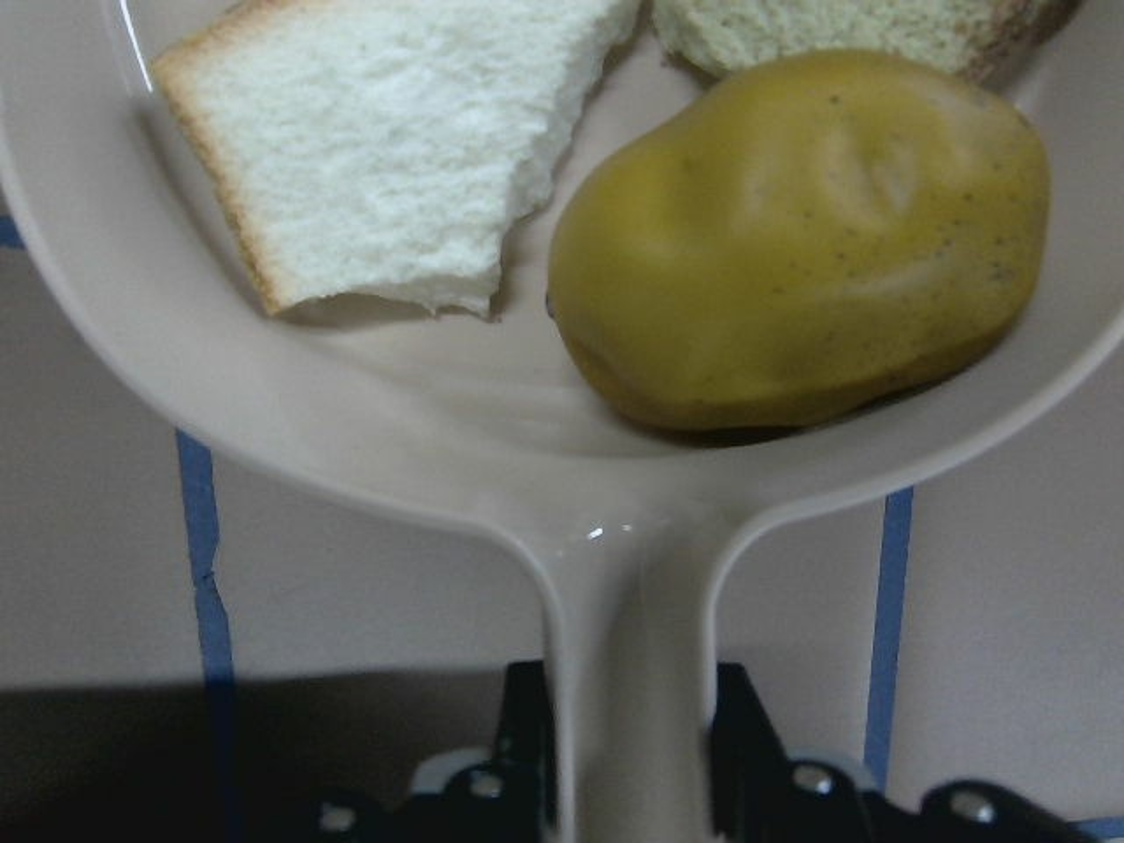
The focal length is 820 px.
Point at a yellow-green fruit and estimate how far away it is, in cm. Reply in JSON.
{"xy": [817, 241], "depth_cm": 14.9}
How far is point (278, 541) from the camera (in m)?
0.27
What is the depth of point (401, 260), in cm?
19.9
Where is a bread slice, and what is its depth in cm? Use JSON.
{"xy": [376, 139], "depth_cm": 19.2}
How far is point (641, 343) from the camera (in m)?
0.17
